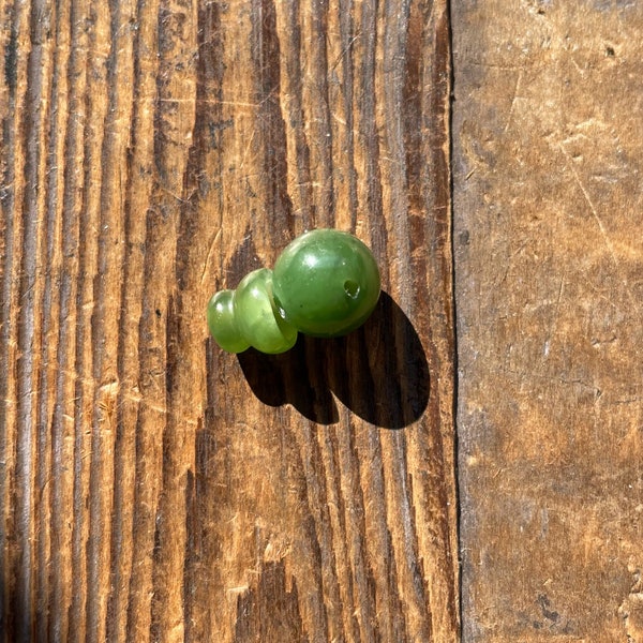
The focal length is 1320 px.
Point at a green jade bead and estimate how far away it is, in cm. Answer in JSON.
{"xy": [299, 296], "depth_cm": 14.0}
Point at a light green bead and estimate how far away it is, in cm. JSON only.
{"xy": [262, 314], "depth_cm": 14.4}
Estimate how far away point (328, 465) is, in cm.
14.9
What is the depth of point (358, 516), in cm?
14.9
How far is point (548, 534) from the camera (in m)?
0.148
